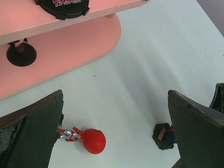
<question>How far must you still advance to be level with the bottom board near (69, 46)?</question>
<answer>About 19 cm</answer>
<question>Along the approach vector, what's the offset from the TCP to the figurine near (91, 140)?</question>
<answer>About 2 cm</answer>
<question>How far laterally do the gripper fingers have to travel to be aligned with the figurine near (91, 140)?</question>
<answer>4 cm left</answer>
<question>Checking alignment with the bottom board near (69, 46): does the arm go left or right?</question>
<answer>Left</answer>
